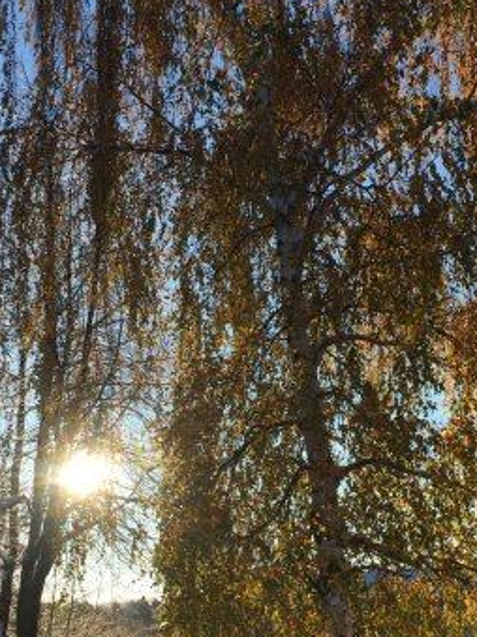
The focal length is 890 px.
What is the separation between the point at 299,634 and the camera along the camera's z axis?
5939 mm

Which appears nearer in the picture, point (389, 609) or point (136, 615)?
point (389, 609)

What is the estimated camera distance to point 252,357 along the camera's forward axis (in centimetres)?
578

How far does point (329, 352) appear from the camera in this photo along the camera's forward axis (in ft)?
22.7

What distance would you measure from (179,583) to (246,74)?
11.8ft

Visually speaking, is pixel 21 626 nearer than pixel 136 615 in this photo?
Yes

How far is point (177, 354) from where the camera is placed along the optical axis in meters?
6.37

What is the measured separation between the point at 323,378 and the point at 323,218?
1288 millimetres

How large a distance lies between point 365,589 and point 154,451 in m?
1.71

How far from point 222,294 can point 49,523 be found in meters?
13.0

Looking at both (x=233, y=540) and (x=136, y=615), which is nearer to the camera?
(x=233, y=540)

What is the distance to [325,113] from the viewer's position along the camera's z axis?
645 cm

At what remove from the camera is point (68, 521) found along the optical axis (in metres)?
16.5

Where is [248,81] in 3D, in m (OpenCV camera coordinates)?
(0.08, -1.67, 6.53)

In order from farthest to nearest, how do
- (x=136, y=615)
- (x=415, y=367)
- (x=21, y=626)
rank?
1. (x=136, y=615)
2. (x=21, y=626)
3. (x=415, y=367)

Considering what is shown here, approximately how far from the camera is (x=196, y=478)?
5.63 m

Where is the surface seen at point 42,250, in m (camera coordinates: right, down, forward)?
(-1.34, -0.45, 6.33)

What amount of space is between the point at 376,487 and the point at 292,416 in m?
0.78

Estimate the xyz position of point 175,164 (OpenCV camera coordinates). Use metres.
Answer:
(-0.45, -1.11, 6.63)

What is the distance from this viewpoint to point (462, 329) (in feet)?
18.8

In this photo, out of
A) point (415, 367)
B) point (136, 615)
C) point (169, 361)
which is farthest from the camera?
point (136, 615)

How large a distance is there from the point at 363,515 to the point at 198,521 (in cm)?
120

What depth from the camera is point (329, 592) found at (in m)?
6.16
